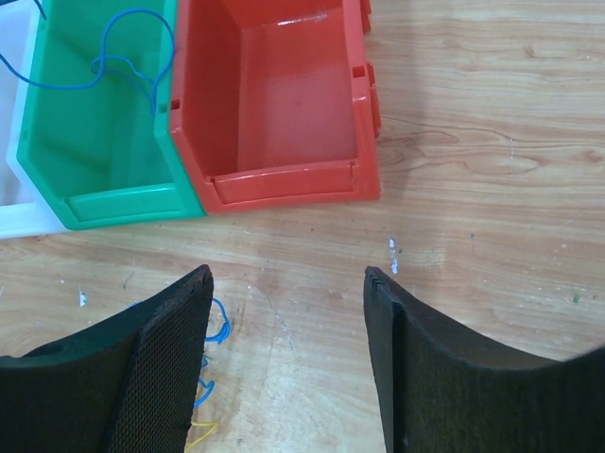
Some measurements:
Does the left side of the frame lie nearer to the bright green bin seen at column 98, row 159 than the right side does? yes
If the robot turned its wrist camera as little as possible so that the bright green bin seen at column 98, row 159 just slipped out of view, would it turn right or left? right
